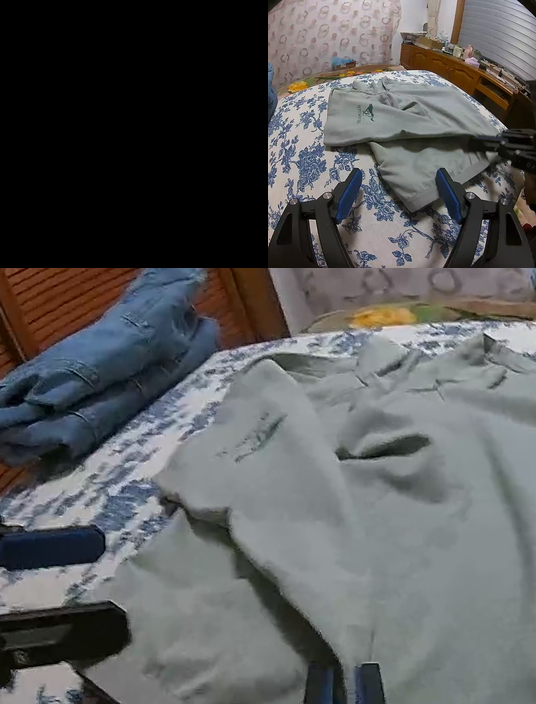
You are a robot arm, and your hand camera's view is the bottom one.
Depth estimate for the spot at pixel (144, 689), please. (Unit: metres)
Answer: 0.14 metres.
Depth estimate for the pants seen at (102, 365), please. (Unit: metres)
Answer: 0.42 metres.
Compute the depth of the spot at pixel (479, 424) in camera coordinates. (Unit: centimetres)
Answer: 22 centimetres.
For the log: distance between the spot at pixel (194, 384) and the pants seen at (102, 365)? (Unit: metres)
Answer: 0.09 metres.
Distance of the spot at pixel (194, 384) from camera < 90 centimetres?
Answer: Yes.
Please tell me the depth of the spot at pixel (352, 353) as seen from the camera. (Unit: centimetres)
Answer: 36 centimetres.
